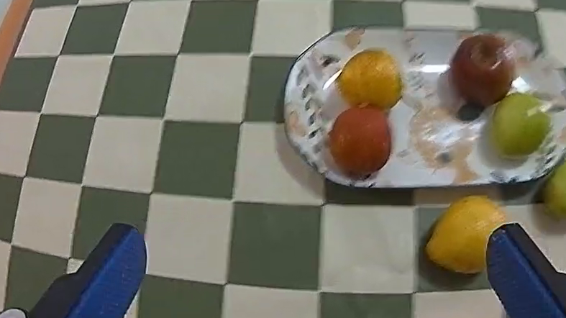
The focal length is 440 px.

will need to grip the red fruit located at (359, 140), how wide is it 5.2 cm
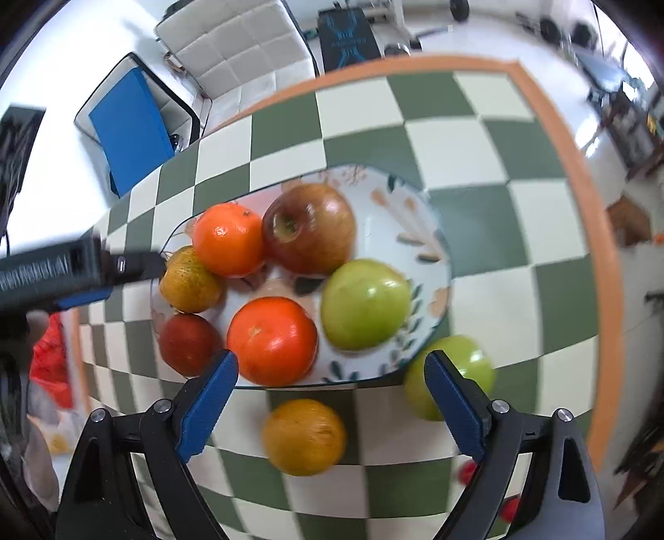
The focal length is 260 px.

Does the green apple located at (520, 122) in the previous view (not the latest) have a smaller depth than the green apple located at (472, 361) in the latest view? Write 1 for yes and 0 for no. 0
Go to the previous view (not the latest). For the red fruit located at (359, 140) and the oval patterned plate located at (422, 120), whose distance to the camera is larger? the oval patterned plate
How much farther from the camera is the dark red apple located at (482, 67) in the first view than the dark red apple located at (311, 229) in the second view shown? 21.7 cm
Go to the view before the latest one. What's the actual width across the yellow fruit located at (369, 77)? 5.5 cm
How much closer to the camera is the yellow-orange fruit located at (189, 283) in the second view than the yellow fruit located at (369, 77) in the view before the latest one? 18.8 cm
